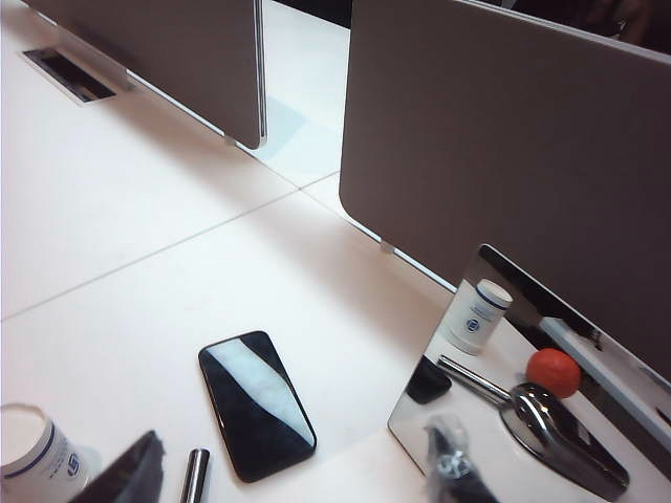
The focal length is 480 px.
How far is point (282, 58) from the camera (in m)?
1.267
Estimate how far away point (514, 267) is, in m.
0.356
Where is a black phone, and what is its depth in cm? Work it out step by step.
Location: (268, 435)
Endpoints: (217, 418), (293, 388)
Size in pixels = √((293 - 217)² + (418 - 388)²) = 82 px
Physical size ≈ 8.0 cm
Depth = focal length × physical size / size in pixels = 480 × 8.0 / 82 = 46.8 cm
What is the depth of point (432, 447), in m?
0.451
